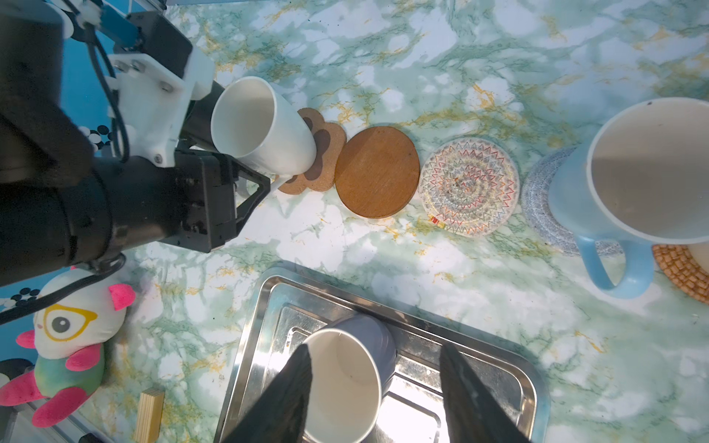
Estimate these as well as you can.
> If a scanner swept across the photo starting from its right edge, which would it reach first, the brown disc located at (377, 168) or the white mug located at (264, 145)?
The brown disc
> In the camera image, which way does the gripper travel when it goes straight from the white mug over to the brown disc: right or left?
Right
